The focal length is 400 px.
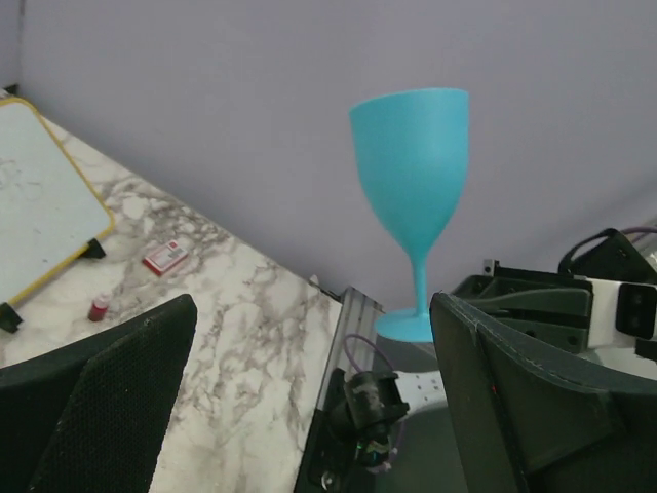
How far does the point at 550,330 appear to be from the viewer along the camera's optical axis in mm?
332

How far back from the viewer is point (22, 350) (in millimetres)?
481

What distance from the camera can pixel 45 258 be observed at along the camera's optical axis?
526 millimetres

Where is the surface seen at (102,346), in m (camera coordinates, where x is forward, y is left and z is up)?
(0.092, 0.053, -0.022)

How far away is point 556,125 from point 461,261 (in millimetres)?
293

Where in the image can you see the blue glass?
(413, 175)

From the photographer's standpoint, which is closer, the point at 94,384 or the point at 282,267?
the point at 94,384

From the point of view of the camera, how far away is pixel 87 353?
87 millimetres

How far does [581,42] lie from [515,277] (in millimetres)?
383

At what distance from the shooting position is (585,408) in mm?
61

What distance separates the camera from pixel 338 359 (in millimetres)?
745

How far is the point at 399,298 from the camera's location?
2.885 ft

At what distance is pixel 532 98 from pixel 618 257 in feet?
1.023

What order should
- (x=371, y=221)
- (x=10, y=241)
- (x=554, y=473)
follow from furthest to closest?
1. (x=371, y=221)
2. (x=10, y=241)
3. (x=554, y=473)

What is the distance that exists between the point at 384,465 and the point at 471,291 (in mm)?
423

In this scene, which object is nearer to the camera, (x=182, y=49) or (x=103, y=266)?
(x=103, y=266)

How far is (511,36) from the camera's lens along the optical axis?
1.799ft

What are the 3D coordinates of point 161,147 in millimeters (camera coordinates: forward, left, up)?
(763, 325, 199)
